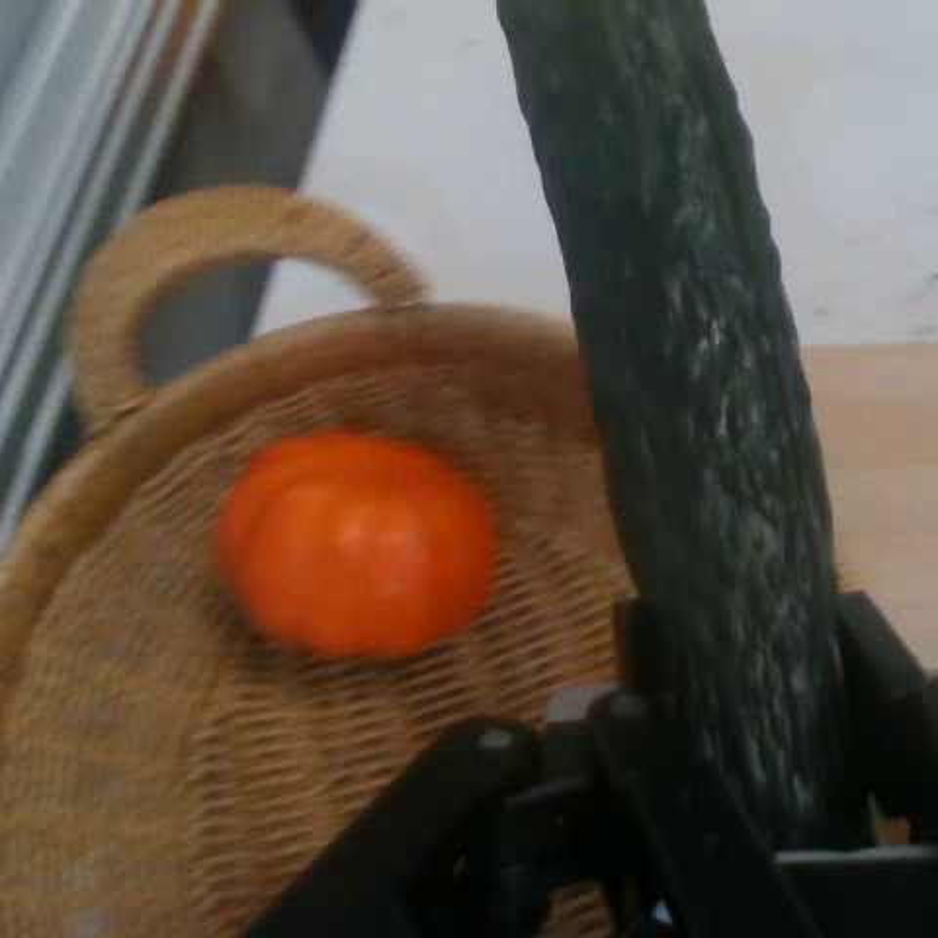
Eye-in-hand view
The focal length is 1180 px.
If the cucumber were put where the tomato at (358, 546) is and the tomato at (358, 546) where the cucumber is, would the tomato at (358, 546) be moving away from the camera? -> no
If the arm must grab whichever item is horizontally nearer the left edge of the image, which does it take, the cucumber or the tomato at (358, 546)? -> the tomato
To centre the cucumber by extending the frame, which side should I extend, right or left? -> right
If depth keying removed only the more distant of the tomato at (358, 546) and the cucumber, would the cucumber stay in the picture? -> yes
